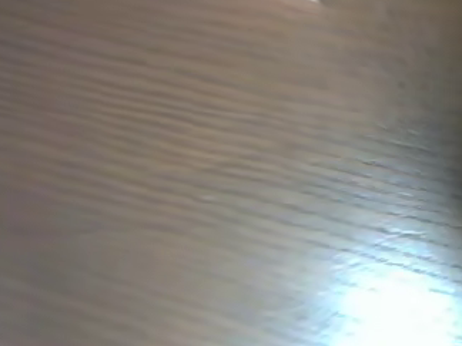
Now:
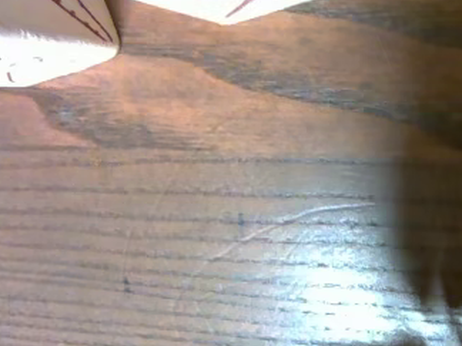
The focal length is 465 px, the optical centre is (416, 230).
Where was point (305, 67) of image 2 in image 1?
out of view
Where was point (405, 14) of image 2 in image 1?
out of view
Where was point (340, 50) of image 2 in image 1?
out of view
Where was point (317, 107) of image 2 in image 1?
out of view
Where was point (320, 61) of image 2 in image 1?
out of view
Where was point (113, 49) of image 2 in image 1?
out of view
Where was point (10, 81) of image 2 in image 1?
out of view
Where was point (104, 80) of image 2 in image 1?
out of view
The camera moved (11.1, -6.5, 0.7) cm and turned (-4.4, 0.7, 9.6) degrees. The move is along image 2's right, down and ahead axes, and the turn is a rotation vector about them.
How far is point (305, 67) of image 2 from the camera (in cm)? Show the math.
Same point in image 1: out of view, so can't triangulate
Depth ≈ 10.0 cm
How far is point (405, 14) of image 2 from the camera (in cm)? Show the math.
Same point in image 1: out of view, so can't triangulate
Depth ≈ 9.5 cm
